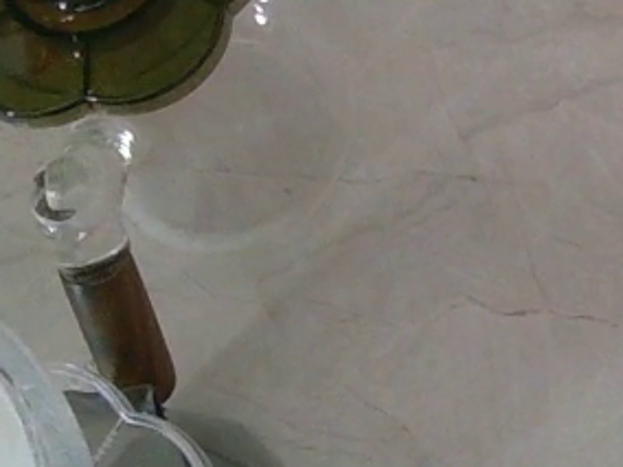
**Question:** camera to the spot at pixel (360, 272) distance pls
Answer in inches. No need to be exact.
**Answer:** 12 in

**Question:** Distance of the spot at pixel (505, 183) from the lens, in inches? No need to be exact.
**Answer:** 12 in

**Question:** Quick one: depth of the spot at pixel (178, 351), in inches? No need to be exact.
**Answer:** 13 in

